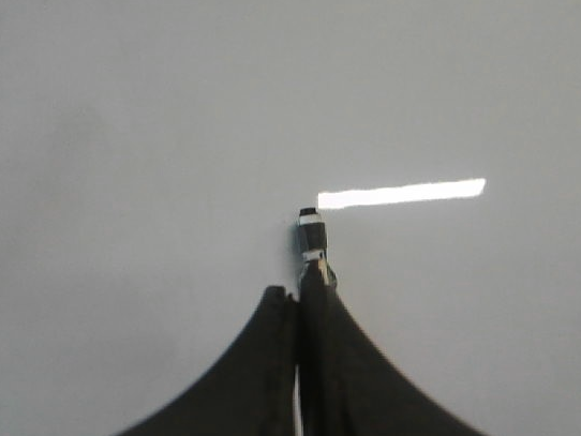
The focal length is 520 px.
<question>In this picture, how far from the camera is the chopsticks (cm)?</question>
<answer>Chopsticks not visible</answer>
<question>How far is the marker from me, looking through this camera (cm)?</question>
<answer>40.5</answer>
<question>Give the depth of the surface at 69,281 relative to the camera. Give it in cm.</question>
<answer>42.4</answer>
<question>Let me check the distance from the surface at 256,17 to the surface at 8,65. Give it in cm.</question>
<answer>20.4</answer>
